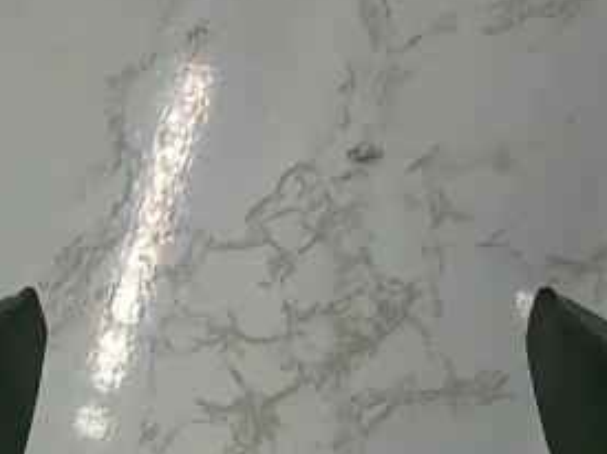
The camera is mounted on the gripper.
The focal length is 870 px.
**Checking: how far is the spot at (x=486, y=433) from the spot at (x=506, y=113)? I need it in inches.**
4.7 inches

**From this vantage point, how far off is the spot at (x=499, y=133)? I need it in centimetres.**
31.3 centimetres

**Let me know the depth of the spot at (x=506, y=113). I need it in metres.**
0.312 metres

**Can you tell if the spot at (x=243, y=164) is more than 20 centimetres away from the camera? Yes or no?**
yes

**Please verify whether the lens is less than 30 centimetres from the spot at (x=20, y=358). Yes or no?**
yes

